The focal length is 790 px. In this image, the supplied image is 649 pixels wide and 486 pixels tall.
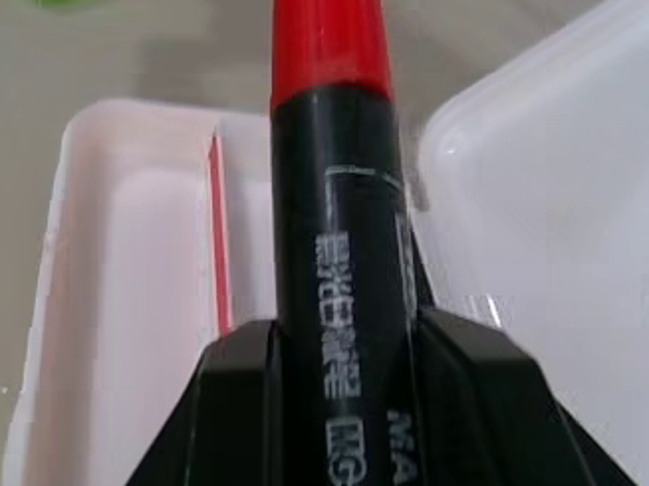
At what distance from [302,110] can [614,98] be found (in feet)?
0.37

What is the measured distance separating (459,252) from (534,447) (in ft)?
0.44

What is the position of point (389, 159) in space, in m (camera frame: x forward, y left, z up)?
(0.108, -0.009, 0.011)

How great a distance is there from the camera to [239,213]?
212mm

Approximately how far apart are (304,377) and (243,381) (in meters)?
0.01

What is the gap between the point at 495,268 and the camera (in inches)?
7.55

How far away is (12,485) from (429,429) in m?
0.10

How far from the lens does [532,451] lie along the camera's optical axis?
0.07 metres

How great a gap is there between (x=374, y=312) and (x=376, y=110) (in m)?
0.03

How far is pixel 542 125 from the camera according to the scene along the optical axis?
0.20 meters

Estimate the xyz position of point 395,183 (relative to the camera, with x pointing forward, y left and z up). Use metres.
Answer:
(0.107, -0.010, 0.008)

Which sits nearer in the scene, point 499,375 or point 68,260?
point 499,375

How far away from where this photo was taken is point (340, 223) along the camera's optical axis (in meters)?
0.10

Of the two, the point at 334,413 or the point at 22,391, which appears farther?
the point at 22,391

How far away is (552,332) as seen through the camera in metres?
0.17

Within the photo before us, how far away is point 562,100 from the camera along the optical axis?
0.670 ft

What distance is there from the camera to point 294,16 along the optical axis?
0.394 feet

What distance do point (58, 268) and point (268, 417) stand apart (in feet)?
0.43

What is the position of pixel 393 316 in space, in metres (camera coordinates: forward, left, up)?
(0.092, -0.008, -0.009)

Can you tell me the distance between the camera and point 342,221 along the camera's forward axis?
0.324 ft
